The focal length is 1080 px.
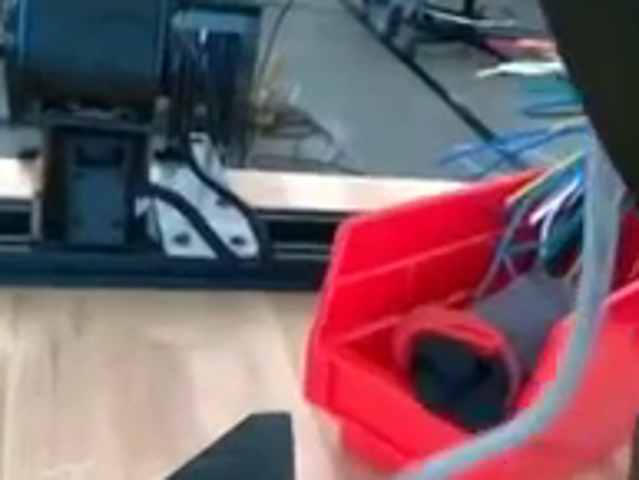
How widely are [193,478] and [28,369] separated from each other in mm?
405

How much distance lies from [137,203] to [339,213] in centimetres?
12.6

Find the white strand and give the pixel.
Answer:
(584,306)

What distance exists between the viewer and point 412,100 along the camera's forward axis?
3.661 meters

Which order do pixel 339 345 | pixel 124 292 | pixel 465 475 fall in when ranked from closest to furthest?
pixel 465 475 → pixel 339 345 → pixel 124 292

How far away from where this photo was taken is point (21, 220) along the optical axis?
0.575 m

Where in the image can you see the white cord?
(518, 422)

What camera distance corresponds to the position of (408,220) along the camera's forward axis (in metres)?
0.442

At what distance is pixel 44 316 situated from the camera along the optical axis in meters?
0.517

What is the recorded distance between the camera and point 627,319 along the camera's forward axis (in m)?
0.404

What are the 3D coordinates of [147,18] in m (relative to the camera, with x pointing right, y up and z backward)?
(-0.079, 0.102, -0.505)

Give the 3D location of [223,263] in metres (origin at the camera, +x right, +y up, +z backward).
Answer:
(-0.049, -0.012, -0.562)

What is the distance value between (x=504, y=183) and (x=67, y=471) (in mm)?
224

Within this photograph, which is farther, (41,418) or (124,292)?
(124,292)

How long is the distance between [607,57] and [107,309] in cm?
49.0

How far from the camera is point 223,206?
23.09 inches

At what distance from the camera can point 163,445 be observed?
434 millimetres

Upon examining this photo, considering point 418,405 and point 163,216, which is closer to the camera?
point 418,405

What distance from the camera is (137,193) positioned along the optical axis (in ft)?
1.844
